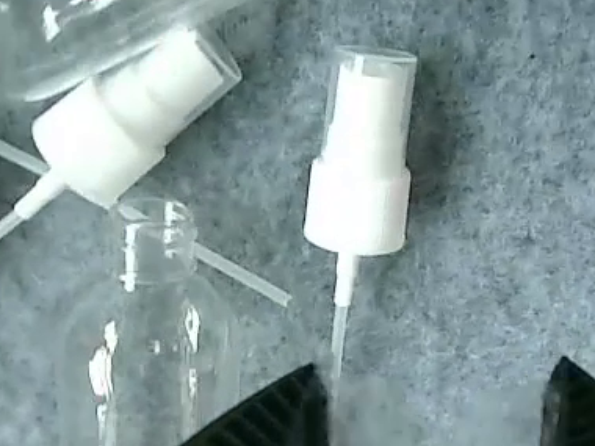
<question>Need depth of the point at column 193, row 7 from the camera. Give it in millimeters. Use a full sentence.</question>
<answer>The point at column 193, row 7 is at a depth of 158 mm.</answer>
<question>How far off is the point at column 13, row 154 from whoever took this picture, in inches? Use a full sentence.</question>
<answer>The point at column 13, row 154 is at a depth of 6.9 in.</answer>
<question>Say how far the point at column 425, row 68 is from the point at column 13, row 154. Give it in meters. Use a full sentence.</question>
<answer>Measured in 3D, the distance from the point at column 425, row 68 to the point at column 13, row 154 is 0.098 m.</answer>
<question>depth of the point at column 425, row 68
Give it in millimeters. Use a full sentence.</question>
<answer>From where the picture was taken, the point at column 425, row 68 is about 157 mm away.</answer>
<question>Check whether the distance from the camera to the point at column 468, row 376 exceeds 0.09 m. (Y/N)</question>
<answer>Y</answer>
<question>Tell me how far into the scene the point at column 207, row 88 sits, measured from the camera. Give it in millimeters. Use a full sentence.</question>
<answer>The z-distance from the camera to the point at column 207, row 88 is 152 mm.</answer>
